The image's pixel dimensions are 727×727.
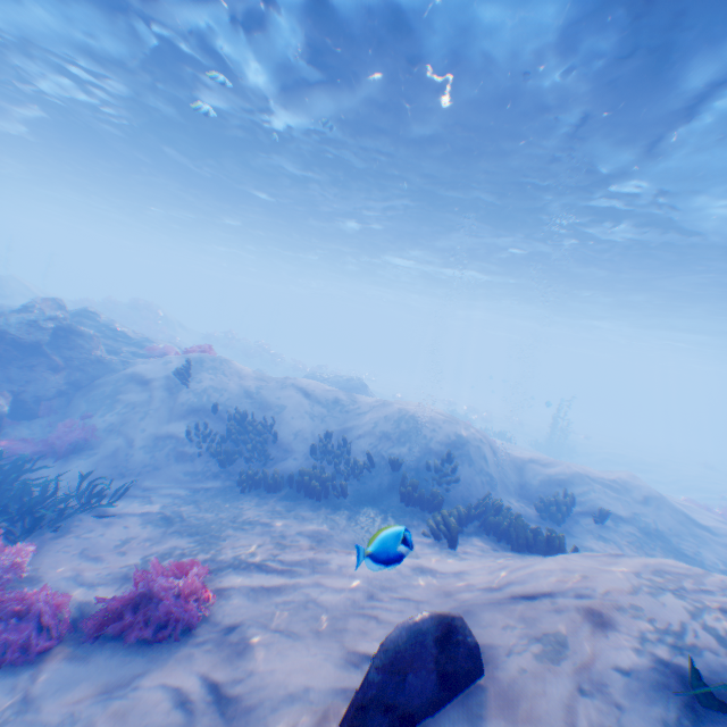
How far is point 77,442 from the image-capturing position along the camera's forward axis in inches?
440

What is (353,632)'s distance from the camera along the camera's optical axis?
4.50m

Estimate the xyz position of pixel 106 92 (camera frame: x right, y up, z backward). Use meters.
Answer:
(-10.38, 10.93, -14.66)

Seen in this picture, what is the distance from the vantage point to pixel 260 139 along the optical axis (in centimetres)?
1574

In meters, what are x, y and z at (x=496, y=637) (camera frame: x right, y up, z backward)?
(1.52, -3.13, -4.15)

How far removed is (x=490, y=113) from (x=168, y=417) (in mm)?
13965

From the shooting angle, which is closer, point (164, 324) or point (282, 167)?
point (282, 167)

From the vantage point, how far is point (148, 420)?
38.9 ft

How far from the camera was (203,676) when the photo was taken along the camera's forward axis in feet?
13.4

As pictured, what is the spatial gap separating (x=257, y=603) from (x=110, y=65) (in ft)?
57.3

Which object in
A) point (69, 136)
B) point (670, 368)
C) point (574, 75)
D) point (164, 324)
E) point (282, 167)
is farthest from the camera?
point (670, 368)

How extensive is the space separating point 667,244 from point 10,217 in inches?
3538

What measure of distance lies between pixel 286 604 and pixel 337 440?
261 inches

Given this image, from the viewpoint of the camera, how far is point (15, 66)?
14188 millimetres

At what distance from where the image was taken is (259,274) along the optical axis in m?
66.7

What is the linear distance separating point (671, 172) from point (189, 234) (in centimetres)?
4363

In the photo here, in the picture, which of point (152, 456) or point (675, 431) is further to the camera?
point (675, 431)

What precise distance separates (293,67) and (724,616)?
48.6ft

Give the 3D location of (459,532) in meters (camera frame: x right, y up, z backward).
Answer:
(2.30, -4.04, -8.70)

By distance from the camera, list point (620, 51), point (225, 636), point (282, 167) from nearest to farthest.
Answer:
point (225, 636) < point (620, 51) < point (282, 167)

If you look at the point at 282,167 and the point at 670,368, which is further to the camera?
the point at 670,368

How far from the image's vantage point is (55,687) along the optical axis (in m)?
4.14

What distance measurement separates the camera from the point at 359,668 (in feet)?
12.9
